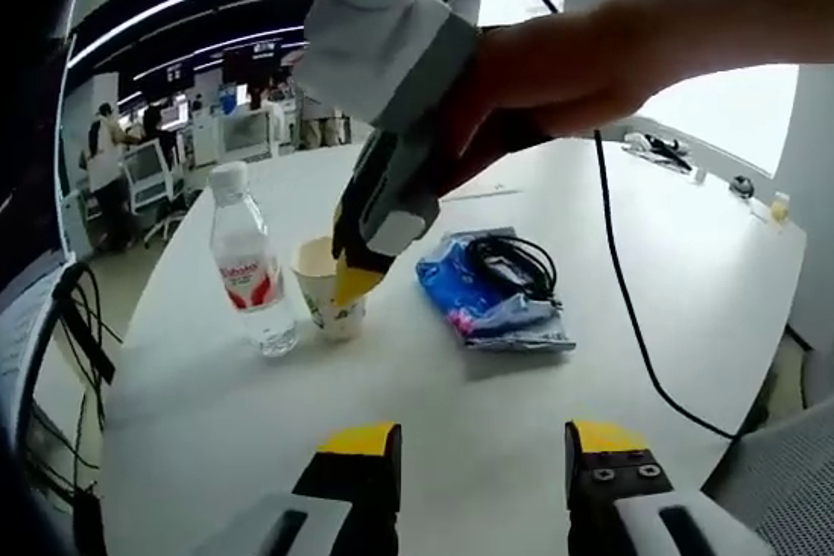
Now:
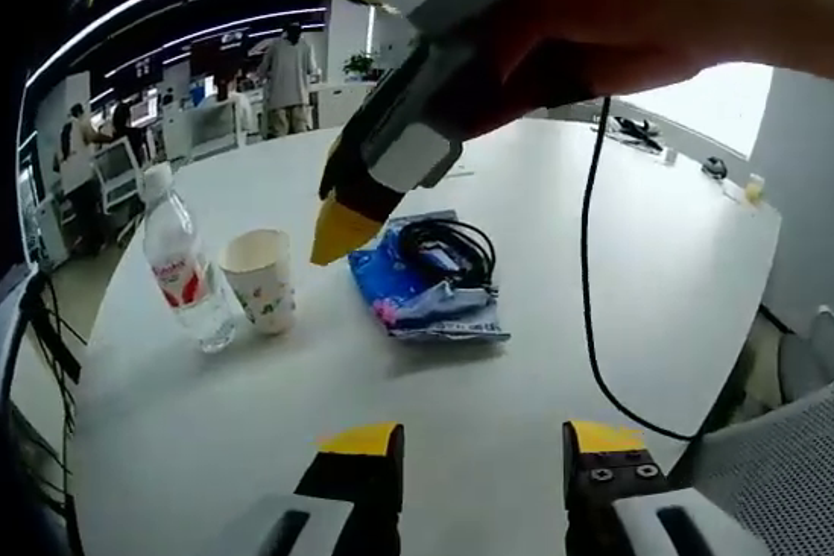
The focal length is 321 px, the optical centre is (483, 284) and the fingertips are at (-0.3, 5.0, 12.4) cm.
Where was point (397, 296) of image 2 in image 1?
[471, 307]
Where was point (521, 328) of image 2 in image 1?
[584, 338]
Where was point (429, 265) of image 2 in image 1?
[498, 278]
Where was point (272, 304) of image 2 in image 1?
[347, 310]
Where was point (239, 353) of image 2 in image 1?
[304, 357]
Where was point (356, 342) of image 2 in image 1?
[428, 350]
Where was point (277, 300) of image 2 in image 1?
[352, 306]
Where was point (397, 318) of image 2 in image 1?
[474, 327]
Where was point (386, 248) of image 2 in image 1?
[452, 261]
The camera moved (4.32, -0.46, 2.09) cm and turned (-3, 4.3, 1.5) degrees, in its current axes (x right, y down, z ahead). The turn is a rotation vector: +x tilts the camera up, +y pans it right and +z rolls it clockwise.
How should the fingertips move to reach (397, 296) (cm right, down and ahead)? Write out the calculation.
In image 1: (471, 307)
Lens distortion: small
With the camera's turn undone = (471, 307) rotated by (3, -4.3, -1.5) degrees = (447, 291)
Disparity in x = 447 - 397 = 50 px
Pixels from centre = 447 - 483 = -36 px
Depth = (focal length · move right - pixels from centre · move ahead) / disparity = (321 · 4.32 - (-36) · 2.09) / 50 = (1386.72 - (-75.24)) / 50 = 1461.96 / 50 = 29.2 cm
Right of the camera ≈ -8.0 cm
Down from the camera ≈ 1.2 cm
Offset = (right, down, depth) - fingertips = (-8.0, 1.2, 29.2) - (-0.3, 5.0, 12.4) = (-7.7, -3.8, 16.8) cm
Between the fingers? no
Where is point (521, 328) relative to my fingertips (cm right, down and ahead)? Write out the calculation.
In image 1: (584, 338)
Lens distortion: too large to triangulate
Depth ≈ 30.6 cm
Right of the camera = (x - centre x) · depth / focal length = (521 - 483) · 30.6 / 321 = 3.6 cm
Down from the camera = (y - centre y) · depth / focal length = (328 - 284) · 30.6 / 321 = 4.2 cm
Offset = (right, down, depth) - fingertips = (3.6, 4.2, 30.6) - (-0.3, 5.0, 12.4) = (3.9, -0.8, 18.2) cm
Between the fingers? no
